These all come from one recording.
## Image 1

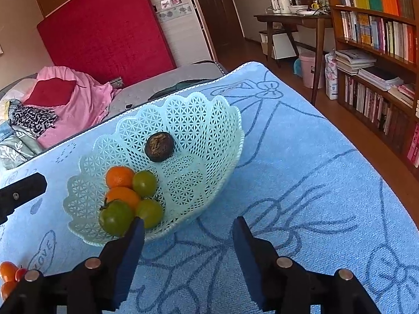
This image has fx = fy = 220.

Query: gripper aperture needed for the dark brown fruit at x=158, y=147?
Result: 4.2 cm
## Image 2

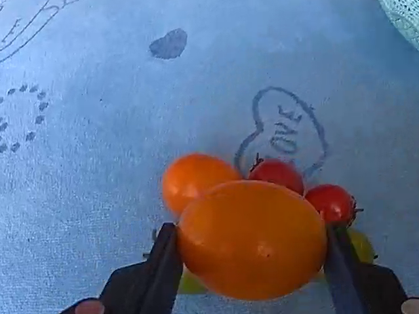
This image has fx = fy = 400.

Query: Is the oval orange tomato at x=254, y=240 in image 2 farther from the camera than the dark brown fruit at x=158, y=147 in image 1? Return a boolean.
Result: False
